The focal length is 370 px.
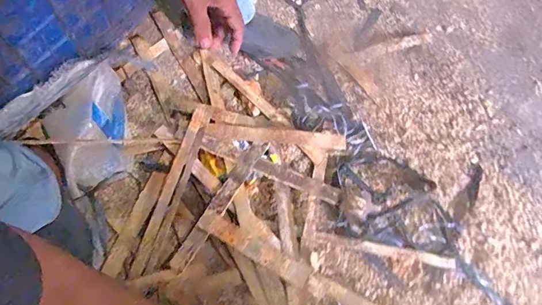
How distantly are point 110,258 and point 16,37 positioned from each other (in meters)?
0.406

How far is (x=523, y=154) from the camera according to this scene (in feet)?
2.702

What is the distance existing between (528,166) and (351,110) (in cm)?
40.4

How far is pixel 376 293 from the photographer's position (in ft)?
2.254

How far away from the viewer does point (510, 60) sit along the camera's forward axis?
91.2 cm

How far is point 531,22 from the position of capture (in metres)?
0.966

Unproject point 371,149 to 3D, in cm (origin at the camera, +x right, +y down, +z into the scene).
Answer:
(22.0, -0.6, 80.3)

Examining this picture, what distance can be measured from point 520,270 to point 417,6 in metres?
0.670

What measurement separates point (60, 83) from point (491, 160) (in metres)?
0.911

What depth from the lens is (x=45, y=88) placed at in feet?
2.309

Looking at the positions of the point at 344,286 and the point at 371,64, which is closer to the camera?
the point at 344,286

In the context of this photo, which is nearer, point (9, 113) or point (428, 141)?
point (9, 113)

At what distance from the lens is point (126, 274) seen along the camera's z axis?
648 millimetres

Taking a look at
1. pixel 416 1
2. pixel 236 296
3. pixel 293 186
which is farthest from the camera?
pixel 416 1

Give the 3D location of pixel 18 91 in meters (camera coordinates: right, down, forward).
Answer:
(-0.463, -0.112, 0.675)

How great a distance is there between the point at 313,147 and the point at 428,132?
0.931 ft

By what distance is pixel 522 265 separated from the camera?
734 mm

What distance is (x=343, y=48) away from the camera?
0.903 m

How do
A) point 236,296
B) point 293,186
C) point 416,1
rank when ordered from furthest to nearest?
point 416,1 → point 293,186 → point 236,296

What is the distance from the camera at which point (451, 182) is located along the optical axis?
0.785 meters

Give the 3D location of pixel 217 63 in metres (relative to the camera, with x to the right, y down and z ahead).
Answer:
(-0.121, -0.200, 0.829)

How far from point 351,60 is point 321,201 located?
0.372m

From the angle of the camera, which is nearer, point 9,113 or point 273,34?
point 9,113
